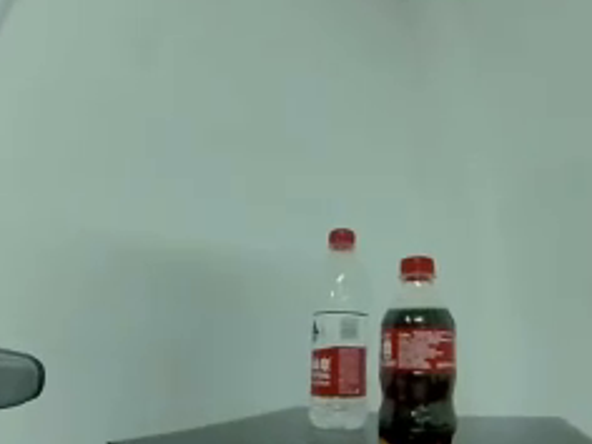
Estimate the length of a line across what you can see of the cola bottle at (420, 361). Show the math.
True span ≈ 5.6 cm
Endpoints: (380, 361), (455, 361)
Span in pixels = 455 - 380 = 75 px
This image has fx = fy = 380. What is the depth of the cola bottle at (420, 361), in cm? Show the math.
Depth = focal length · true span / span in pixels = 380 · 5.6 / 75 = 28.4 cm
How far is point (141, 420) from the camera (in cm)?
50.5
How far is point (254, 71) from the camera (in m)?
0.70
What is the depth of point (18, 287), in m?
0.46
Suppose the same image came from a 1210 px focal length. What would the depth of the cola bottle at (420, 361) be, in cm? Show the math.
Depth = focal length · true span / span in pixels = 1210 · 5.6 / 75 = 90.3 cm
